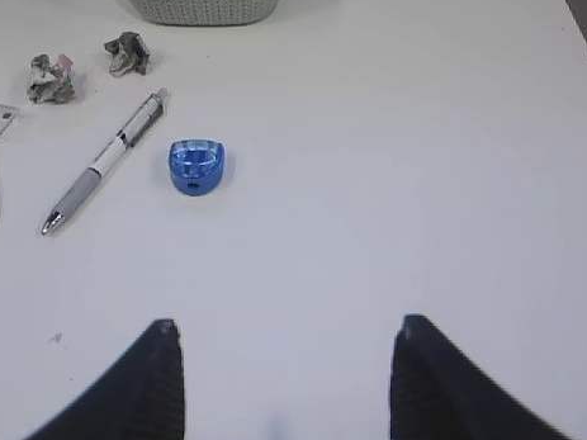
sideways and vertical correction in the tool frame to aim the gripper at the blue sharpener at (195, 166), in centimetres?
left: 5.4 and down: 7.6
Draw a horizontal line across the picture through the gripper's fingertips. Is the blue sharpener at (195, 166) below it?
no
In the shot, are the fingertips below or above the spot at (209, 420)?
above
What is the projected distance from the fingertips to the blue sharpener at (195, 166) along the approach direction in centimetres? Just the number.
29.0
